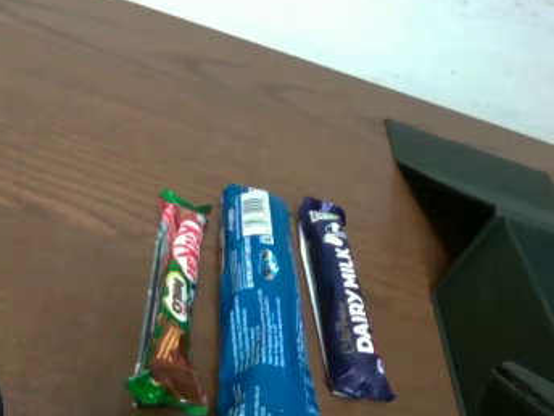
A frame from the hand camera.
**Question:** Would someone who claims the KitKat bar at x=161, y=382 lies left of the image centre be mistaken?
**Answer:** No.

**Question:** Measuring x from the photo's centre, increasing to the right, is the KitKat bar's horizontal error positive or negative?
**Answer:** Negative.

